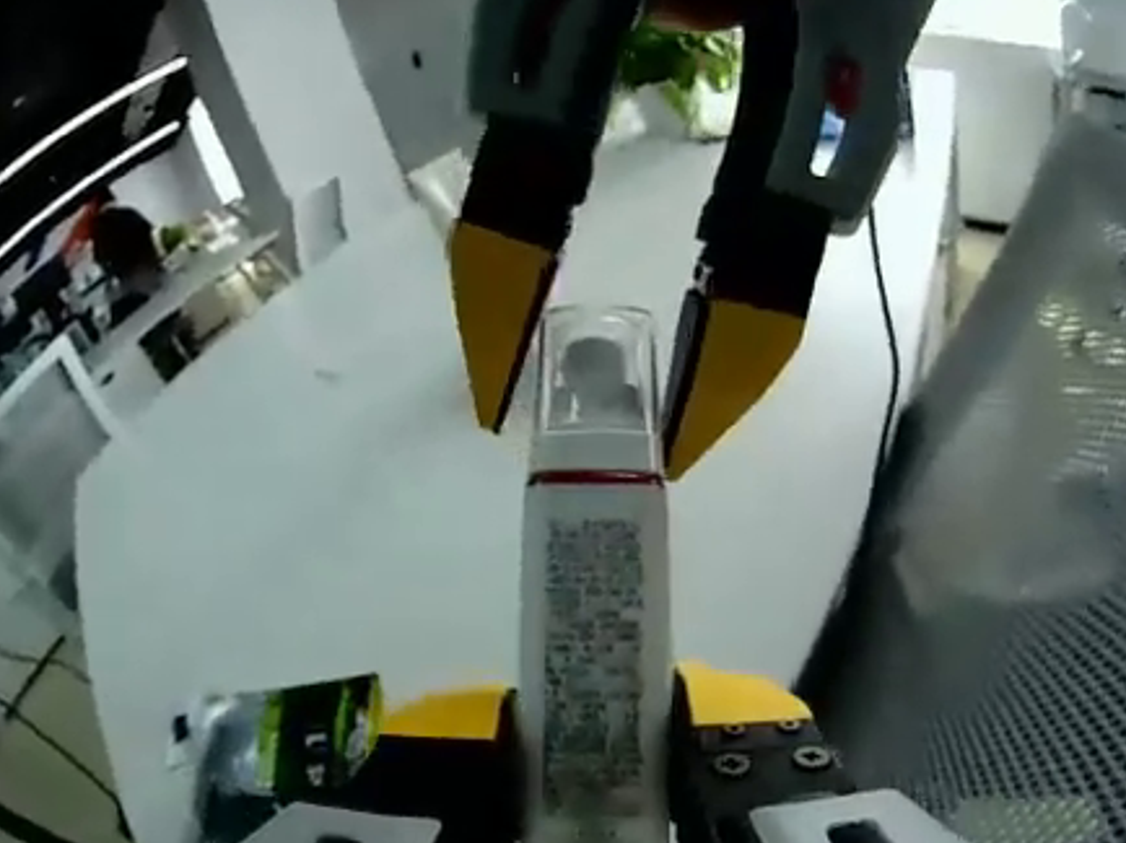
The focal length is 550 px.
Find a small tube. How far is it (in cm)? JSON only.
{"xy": [595, 696], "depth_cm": 8.6}
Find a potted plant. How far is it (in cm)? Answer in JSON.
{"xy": [665, 68], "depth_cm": 95.1}
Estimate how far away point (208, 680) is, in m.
0.295
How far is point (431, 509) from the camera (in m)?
0.373
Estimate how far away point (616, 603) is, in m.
0.093
